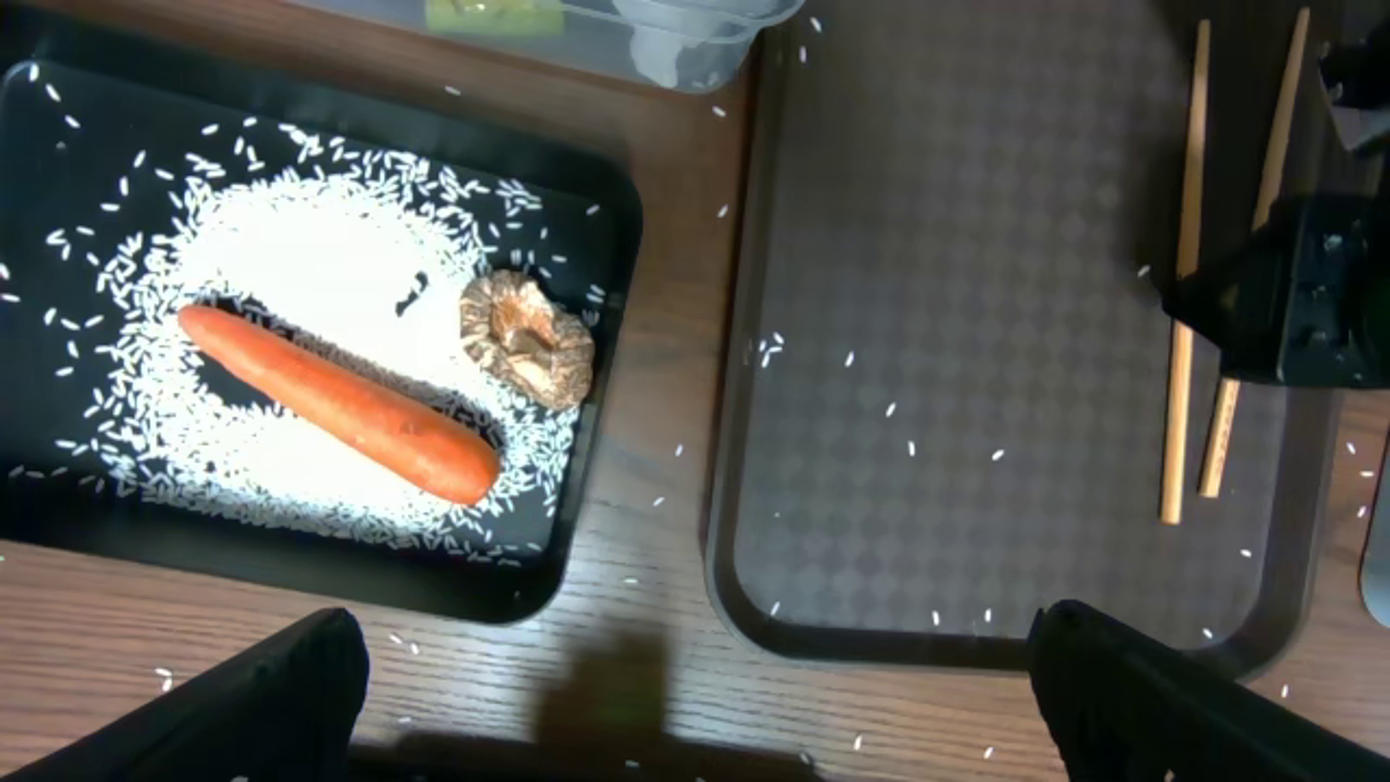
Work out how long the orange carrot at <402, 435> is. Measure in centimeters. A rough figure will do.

14 cm

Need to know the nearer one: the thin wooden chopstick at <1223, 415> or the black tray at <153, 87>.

the black tray

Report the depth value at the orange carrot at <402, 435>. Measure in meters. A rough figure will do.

0.28 m

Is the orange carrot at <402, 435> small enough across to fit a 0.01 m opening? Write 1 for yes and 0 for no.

0

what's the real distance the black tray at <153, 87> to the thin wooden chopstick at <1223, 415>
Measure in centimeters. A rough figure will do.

50 cm

